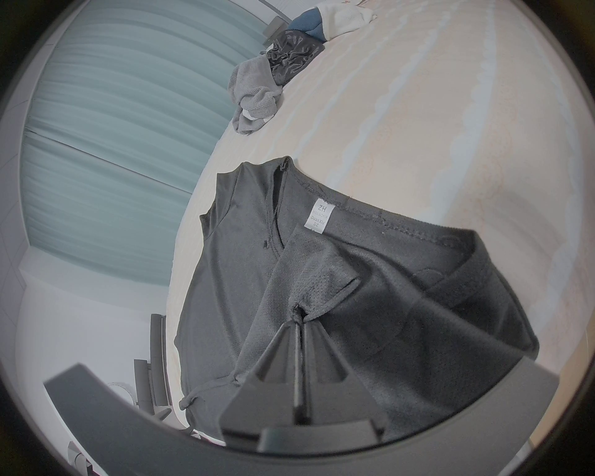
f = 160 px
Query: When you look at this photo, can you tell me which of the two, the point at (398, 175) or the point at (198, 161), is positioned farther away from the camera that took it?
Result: the point at (198, 161)
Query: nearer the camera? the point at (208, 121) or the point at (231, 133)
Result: the point at (231, 133)
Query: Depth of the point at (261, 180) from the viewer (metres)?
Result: 0.193 metres
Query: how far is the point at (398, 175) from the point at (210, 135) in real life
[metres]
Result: 1.589 metres
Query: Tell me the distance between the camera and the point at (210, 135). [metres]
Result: 1.145 metres
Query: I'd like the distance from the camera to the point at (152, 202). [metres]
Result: 1.242 metres
